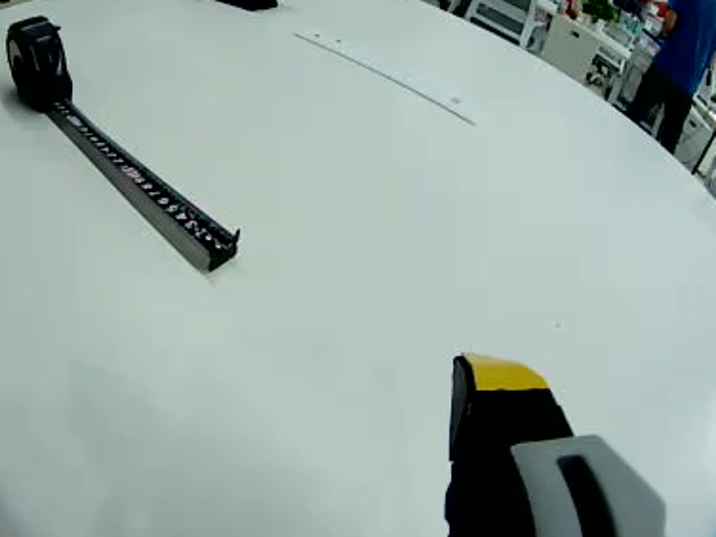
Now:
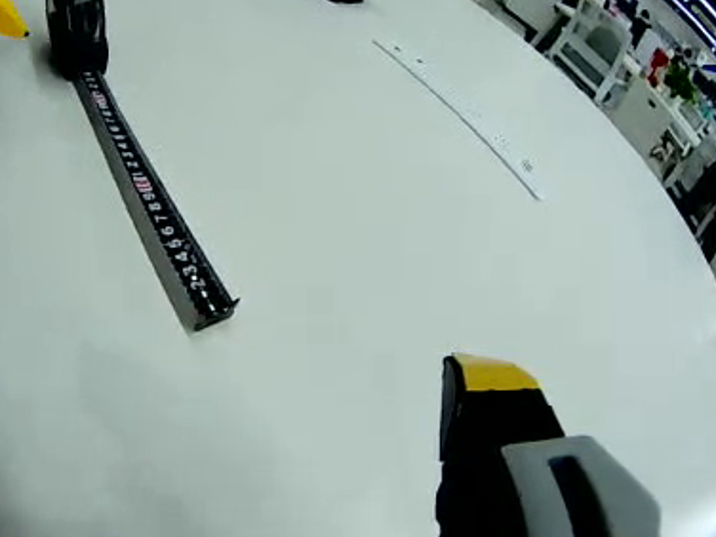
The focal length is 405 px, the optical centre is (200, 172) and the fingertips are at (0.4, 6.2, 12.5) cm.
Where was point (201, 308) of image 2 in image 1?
[208, 246]
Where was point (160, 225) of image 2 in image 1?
[157, 198]
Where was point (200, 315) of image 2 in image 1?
[209, 252]
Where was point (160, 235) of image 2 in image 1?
[160, 205]
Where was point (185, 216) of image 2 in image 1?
[173, 191]
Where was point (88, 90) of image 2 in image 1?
[61, 116]
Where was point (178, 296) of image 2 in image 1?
[184, 244]
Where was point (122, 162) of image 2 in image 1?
[109, 161]
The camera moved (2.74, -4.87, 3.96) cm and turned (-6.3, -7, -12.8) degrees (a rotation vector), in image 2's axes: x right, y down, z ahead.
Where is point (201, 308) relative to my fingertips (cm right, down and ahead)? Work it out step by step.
Match in image 1: (208, 246)
Lens distortion: small
Without the rotation = (208, 246) rotated by (6.3, 7, 12.8) degrees = (245, 207)
Parallax in y = 207 - 308 = -101 px
Pixels from centre = 207 - 172 = 35 px
Depth = (focal length · move down - pixels from centre · move ahead) / parallax = (405 · (-4.87) - 35 · 3.96) / (-101) = (-1972.35 - 138.6) / (-101) = -2110.95 / (-101) = 20.9 cm
Right of the camera ≈ 0.1 cm
Down from the camera ≈ 7.3 cm
Offset = (right, down, depth) - fingertips = (0.1, 7.3, 20.9) - (0.4, 6.2, 12.5) = (-0.3, 1.1, 8.4) cm
Between the fingers? no
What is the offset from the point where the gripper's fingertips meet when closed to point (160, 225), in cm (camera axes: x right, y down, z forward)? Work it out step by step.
Match in image 1: (157, 198)
Lens distortion: small
Without the rotation = (157, 198) rotated by (6.3, 7, 12.8) degrees = (207, 149)
Parallax in y = 149 - 225 = -76 px
Pixels from centre = 149 - 172 = -23 px
Depth = (focal length · move down - pixels from centre · move ahead) / parallax = (405 · (-4.87) - (-23) · 3.96) / (-76) = (-1972.35 - (-91.08)) / (-76) = -1881.27 / (-76) = 24.8 cm
Right of the camera = (x - centre x) · depth / focal length = (160 - 200) · 24.8 / 405 = -2.4 cm
Down from the camera = (y - centre y) · depth / focal length = (225 - 172) · 24.8 / 405 = 3.2 cm
Offset = (right, down, depth) - fingertips = (-2.4, 3.2, 24.8) - (0.4, 6.2, 12.5) = (-2.8, -3.0, 12.3) cm
Between the fingers? no
